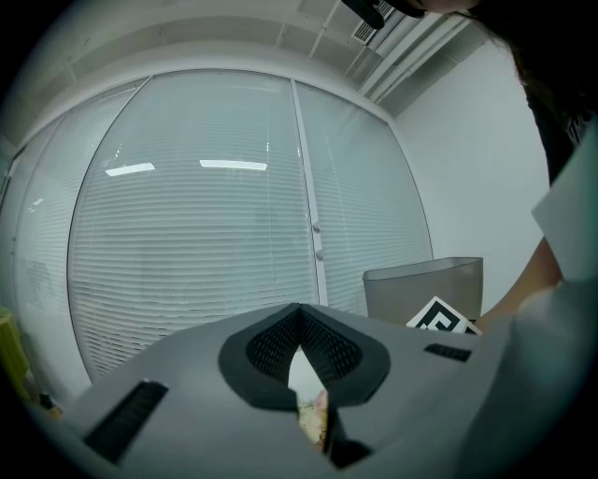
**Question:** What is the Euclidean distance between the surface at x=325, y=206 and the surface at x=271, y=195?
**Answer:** about 9.1 inches

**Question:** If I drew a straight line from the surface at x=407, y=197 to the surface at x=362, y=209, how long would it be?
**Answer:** about 21.3 inches

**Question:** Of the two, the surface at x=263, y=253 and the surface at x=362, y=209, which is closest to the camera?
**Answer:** the surface at x=263, y=253

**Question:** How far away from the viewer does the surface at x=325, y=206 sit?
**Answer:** about 23.0 inches

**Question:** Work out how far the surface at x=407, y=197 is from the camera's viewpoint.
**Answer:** about 33.9 inches

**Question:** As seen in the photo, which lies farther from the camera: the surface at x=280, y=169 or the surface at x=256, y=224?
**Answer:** the surface at x=280, y=169

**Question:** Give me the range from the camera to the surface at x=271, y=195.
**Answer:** about 19.8 inches

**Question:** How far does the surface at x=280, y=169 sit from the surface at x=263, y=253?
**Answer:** about 13.4 inches

